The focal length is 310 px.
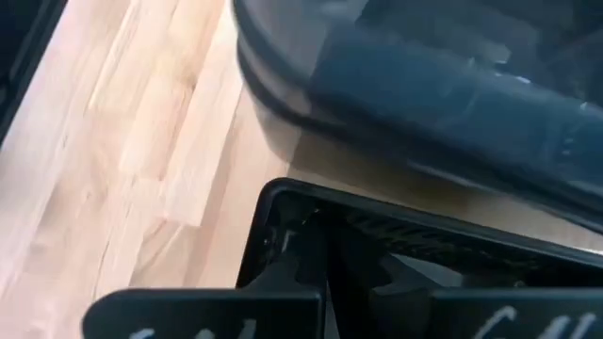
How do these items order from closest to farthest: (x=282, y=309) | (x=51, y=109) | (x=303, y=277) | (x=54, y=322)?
1. (x=282, y=309)
2. (x=303, y=277)
3. (x=54, y=322)
4. (x=51, y=109)

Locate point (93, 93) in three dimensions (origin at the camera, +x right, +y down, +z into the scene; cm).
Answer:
(-20.6, -7.8, 30.7)

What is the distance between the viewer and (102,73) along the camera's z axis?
0.312 metres

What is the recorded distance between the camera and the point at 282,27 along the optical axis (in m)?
0.047

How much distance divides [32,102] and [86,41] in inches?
3.12

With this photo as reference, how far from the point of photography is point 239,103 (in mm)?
328

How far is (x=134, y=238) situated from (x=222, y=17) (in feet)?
0.825

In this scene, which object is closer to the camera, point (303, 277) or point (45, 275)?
point (303, 277)

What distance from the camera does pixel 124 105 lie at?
31.0cm

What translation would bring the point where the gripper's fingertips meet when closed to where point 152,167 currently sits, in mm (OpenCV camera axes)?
(-155, -22, 194)

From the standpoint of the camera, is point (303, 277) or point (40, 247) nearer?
point (303, 277)

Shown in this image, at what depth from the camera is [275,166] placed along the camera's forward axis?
0.322 meters

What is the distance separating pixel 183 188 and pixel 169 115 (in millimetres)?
77

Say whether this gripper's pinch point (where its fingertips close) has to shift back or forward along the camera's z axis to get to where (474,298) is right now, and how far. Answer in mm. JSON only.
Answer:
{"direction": "back", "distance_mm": 73}

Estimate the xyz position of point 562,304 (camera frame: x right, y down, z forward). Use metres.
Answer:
(0.032, 0.016, 0.037)

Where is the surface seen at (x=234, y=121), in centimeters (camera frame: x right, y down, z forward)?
(-6.8, -5.1, 32.4)

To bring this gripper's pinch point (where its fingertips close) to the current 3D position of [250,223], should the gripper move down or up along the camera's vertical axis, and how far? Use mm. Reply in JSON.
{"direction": "down", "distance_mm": 34}

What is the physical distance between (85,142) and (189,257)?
0.497 feet

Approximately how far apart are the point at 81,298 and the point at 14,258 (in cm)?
6.8

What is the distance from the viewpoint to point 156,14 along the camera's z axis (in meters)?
0.332

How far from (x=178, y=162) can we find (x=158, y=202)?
0.044 metres

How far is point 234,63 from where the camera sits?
0.336m

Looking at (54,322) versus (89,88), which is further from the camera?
(89,88)

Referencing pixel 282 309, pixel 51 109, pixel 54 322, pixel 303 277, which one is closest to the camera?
pixel 282 309

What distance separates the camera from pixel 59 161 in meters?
0.292

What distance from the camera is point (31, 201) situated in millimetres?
282

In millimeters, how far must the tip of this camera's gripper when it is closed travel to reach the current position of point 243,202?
212
